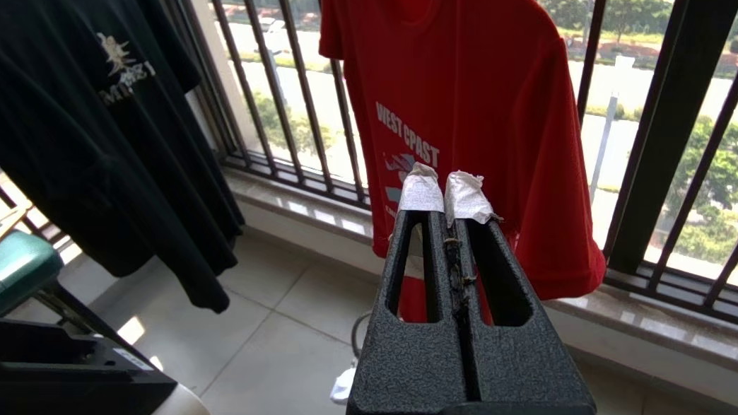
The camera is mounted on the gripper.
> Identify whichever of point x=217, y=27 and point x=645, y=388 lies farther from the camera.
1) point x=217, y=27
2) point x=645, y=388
1
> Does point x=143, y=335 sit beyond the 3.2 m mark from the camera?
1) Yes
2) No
2
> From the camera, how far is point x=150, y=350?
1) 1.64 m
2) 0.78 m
1
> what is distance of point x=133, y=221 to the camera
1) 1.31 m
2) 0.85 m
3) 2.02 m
2
